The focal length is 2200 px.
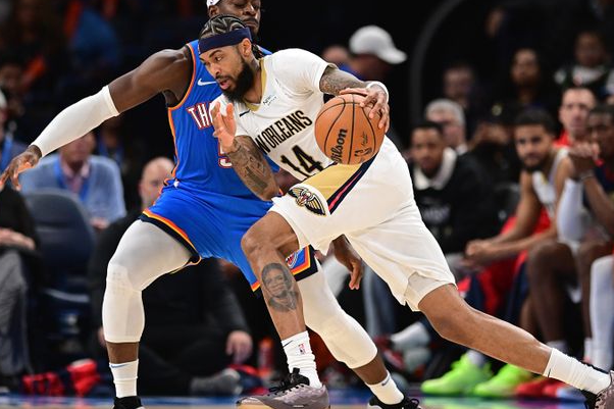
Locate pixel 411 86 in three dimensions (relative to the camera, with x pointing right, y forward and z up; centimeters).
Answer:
(106, 2243, 121)

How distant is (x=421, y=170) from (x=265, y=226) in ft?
26.8

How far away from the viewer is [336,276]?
1623 cm

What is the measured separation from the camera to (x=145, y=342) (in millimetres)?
14909

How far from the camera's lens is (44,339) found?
16.0m

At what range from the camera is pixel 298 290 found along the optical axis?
8357 mm

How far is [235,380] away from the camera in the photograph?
15024 millimetres

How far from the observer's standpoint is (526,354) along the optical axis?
27.7 ft

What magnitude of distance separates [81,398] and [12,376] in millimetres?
867

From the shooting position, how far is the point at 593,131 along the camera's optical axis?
1380cm

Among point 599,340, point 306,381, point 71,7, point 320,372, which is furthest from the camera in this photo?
point 71,7

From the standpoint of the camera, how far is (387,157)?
8.76 meters

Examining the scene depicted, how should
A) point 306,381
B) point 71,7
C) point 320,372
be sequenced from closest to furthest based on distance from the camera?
point 306,381, point 320,372, point 71,7

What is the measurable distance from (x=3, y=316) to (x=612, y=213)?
4210 mm

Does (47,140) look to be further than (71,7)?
No

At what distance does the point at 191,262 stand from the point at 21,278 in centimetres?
607

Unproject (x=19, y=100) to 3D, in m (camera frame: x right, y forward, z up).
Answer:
(-2.61, 20.06, 0.95)

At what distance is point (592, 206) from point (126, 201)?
18.2 feet

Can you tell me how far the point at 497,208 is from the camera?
16283 mm

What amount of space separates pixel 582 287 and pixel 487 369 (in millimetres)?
1576

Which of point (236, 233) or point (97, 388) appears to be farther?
point (97, 388)

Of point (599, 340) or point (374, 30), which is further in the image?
point (374, 30)

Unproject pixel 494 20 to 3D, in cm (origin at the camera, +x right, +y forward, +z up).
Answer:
(172, 2021, 168)
